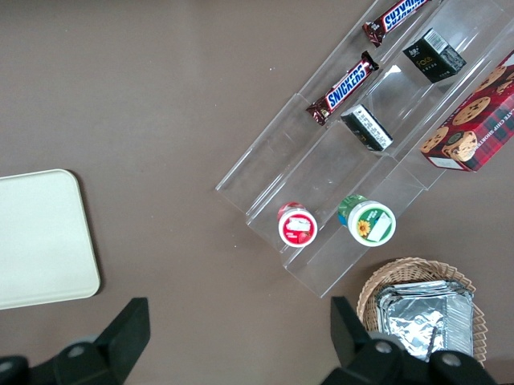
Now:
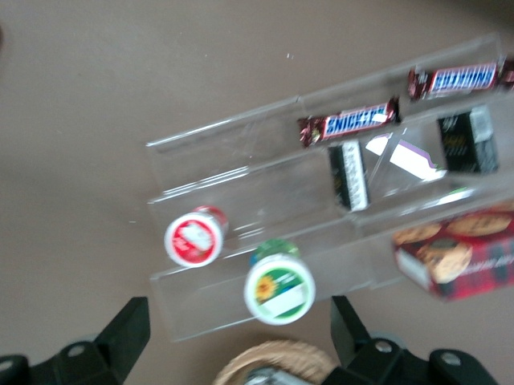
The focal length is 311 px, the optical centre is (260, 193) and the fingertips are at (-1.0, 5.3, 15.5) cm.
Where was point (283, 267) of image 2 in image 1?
[366, 209]
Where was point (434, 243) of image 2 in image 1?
[449, 139]
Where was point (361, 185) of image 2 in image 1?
[380, 130]
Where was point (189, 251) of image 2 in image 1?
[300, 236]
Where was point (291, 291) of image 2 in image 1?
[379, 220]
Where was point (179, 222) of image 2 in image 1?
[282, 223]
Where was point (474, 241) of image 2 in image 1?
[473, 123]
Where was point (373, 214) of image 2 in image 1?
[399, 143]
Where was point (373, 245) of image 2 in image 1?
[409, 161]
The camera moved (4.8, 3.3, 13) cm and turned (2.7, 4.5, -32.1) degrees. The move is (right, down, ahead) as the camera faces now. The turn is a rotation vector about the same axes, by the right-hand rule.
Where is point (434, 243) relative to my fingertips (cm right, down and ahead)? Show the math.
Match in image 1: (449, 139)
Lens distortion: small, but the parallax is too slight for a reliable depth
Depth by eye: about 27.8 cm
Right of the camera: about 15.7 cm
Down from the camera: about 4.6 cm
Offset = (right, down, depth) - fingertips = (15.7, 4.6, 27.8) - (-1.0, 5.3, 15.5) = (16.7, -0.7, 12.3) cm
Between the fingers? no
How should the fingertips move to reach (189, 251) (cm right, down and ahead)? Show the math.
Match in image 1: (300, 236)
Lens distortion: small
Without the rotation = (300, 236) rotated by (-2.7, -4.5, 32.1) degrees = (244, 258)
Parallax in x = 244 - 189 = 55 px
Pixels from centre = 244 - 260 = -16 px
Depth = (focal length * move right - pixels from centre * move ahead) / parallax = (311 * 4.8 - (-16) * 13) / 55 = (1492.8 - (-208)) / 55 = 1700.8 / 55 = 30.9 cm
Right of the camera = (x - centre x) * depth / focal length = (189 - 260) * 30.9 / 311 = -7.1 cm
Down from the camera = (y - centre y) * depth / focal length = (251 - 193) * 30.9 / 311 = 5.8 cm
Offset = (right, down, depth) - fingertips = (-7.1, 5.8, 30.9) - (-1.0, 5.3, 15.5) = (-6.1, 0.5, 15.4) cm
Between the fingers? no
